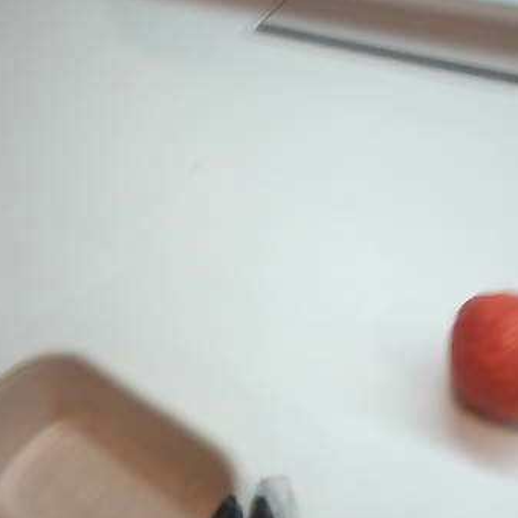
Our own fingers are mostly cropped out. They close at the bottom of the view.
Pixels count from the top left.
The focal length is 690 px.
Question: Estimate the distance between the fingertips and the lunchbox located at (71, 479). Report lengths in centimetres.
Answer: From the end effector fingertips to the lunchbox it is 37.7 cm.

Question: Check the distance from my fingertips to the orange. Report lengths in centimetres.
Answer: Measured at the fingertips, my distance to the orange is 31.1 cm.

